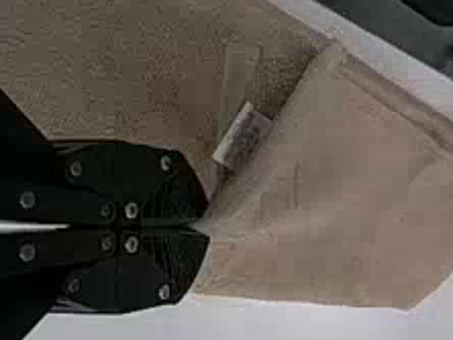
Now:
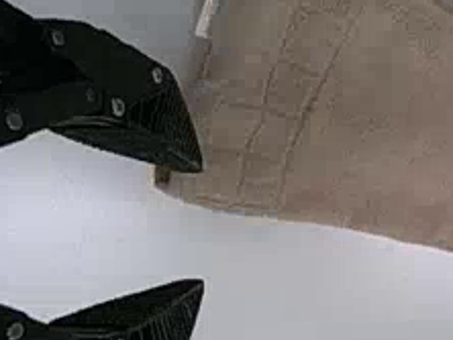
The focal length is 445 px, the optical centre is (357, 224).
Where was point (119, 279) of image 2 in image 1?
out of view
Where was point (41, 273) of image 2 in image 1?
out of view
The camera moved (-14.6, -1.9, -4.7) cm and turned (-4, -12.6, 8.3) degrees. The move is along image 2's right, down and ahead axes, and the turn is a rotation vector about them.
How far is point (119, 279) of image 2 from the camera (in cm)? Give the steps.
In image 1: out of view, so can't triangulate
Depth by eye ≈ 35.5 cm
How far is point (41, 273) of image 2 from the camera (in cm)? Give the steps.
In image 1: out of view, so can't triangulate
Depth by eye ≈ 33.2 cm
